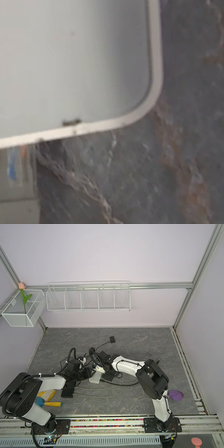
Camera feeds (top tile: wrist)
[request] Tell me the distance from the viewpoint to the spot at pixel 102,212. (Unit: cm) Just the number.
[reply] 11.0
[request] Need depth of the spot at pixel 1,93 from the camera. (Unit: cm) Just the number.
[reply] 6.7
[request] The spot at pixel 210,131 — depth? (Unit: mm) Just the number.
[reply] 118
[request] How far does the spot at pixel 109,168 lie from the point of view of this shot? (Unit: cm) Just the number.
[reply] 10.7
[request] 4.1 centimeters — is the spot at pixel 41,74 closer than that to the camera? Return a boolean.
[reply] False
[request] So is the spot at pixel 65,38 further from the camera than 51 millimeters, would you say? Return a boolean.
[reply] True
